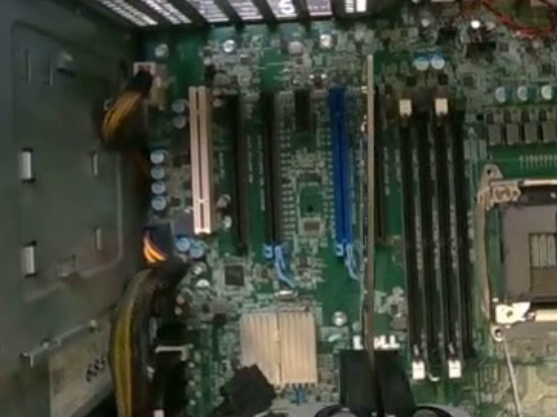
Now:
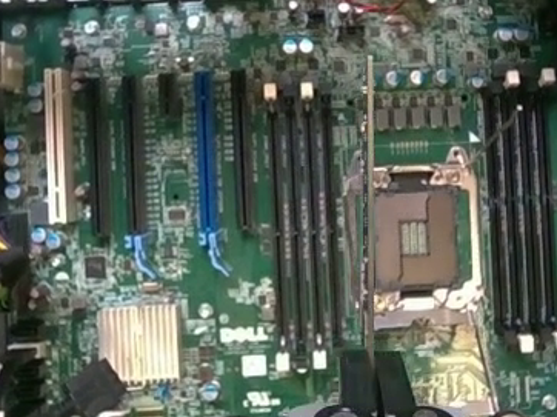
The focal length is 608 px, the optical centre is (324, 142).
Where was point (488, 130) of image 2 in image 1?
out of view
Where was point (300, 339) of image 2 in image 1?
[432, 348]
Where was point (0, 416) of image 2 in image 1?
[161, 415]
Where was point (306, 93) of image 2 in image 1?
[441, 108]
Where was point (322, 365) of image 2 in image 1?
[456, 374]
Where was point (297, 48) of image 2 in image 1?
[429, 64]
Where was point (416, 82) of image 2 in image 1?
[546, 96]
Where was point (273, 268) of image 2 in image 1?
[404, 278]
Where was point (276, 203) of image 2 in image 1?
[407, 216]
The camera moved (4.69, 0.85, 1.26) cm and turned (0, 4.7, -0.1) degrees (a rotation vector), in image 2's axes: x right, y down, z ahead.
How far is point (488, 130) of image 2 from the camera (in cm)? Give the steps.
Same point in image 1: out of view, so can't triangulate
Depth ~ 35.0 cm
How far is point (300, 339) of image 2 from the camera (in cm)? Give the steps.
Same point in image 1: (432, 348)
Lens distortion: small
Corrected for the turn = (432, 348) rotated by (0, -4.7, 0.1) degrees = (381, 346)
Parallax in x = 381 - 300 = 81 px
Pixels from centre = 381 - 324 = 57 px
Depth = (focal length * move right - pixels from centre * move ahead) / parallax = (608 * 4.69 - 57 * 1.26) / 81 = (2851.52 - 71.82) / 81 = 2779.7 / 81 = 34.3 cm
